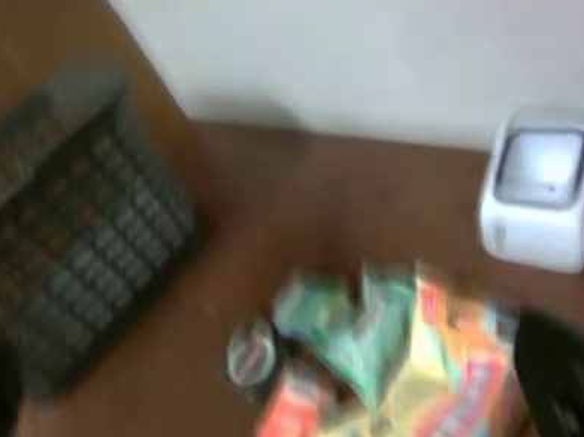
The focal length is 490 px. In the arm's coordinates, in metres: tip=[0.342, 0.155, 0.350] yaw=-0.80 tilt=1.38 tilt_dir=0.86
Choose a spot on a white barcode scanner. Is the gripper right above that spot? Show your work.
White barcode scanner: at (544, 188)
Going straight down, the gripper lands: below the picture
Offset right in the picture ≈ 0.160 m
Offset up in the picture ≈ 0.300 m
Picture right, in the arm's axes = (cos(yaw), sin(yaw)) = (cos(-0.80), sin(-0.80)) = (0.697, -0.717)
Picture up, in the arm's axes = (-sin(yaw), cos(yaw)) = (0.717, 0.697)
Move = offset right * picture right + offset up * picture up = 0.160 * (0.697, -0.717) + 0.300 * (0.717, 0.697) = (0.327, 0.094) m
New position = tip + move = (0.342, 0.155) + (0.327, 0.094) = (0.669, 0.249) m
Distance to move = sqrt(0.327^2 + 0.094^2) = 0.340 m
Lined up (within 0.02 m)? 0.340 >= 0.02, so no
